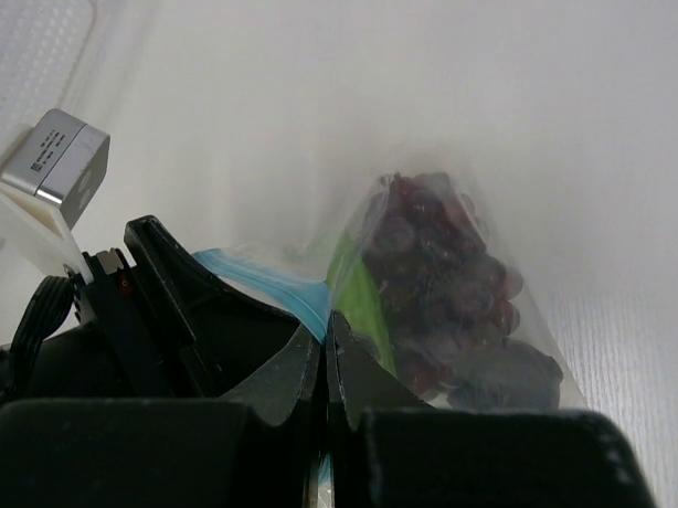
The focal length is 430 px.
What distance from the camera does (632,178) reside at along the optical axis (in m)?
0.272

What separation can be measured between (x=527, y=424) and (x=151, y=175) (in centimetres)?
40.6

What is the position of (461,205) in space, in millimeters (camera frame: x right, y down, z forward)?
(83, -33, 297)

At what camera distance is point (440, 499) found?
30 millimetres

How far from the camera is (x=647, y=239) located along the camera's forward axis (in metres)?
0.263

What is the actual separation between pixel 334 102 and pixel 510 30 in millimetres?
139

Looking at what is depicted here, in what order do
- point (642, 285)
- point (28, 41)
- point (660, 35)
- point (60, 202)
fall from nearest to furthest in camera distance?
point (60, 202) < point (642, 285) < point (660, 35) < point (28, 41)

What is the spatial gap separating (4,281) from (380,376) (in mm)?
466

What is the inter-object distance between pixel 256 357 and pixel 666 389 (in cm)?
23.5

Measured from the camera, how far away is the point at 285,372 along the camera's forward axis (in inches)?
3.59

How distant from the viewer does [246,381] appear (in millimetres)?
87

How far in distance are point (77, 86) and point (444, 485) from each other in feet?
1.727

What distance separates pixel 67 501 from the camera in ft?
0.095

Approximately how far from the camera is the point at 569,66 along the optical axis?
0.977 ft

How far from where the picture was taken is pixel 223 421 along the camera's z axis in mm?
33

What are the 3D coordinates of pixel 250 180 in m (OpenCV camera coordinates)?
(-0.073, -0.060, 0.354)

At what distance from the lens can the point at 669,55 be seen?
281mm

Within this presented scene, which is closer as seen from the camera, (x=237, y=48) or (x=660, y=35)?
(x=660, y=35)

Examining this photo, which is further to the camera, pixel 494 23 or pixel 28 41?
pixel 28 41

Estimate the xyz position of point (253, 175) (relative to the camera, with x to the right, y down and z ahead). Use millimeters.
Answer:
(-70, -65, 354)

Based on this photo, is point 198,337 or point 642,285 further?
point 642,285

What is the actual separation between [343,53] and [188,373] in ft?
0.965

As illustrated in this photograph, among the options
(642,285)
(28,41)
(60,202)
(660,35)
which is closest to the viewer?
(60,202)
